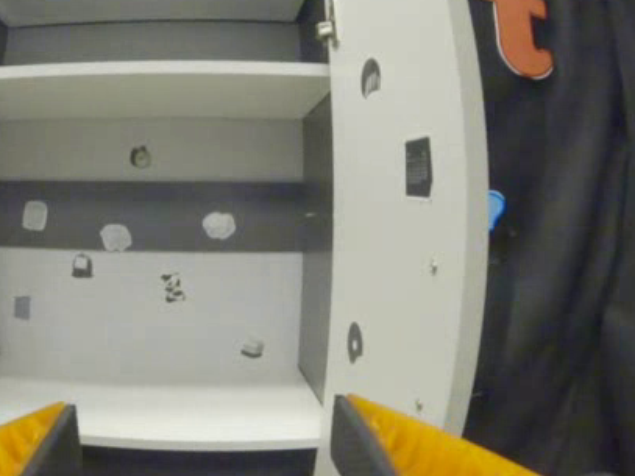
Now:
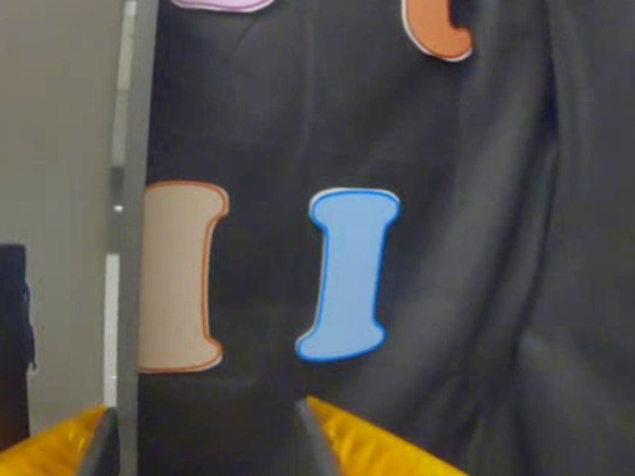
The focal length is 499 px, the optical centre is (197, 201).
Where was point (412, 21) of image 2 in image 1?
[504, 46]
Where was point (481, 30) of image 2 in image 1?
[558, 49]
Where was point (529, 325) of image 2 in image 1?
[610, 300]
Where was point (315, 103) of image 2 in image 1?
hidden
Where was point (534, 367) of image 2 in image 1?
[614, 336]
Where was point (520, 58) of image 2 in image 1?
[592, 71]
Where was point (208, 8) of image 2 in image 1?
hidden
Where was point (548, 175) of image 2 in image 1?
[619, 171]
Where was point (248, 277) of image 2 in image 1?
hidden
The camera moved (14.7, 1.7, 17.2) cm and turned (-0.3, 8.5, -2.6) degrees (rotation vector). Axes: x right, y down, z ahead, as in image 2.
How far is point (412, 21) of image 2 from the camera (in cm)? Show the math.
In image 1: (504, 46)
Lens distortion: too large to triangulate
Estimated depth ≈ 77.8 cm
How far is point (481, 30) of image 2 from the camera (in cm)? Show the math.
In image 1: (558, 49)
Lens distortion: too large to triangulate
Estimated depth ≈ 81.2 cm
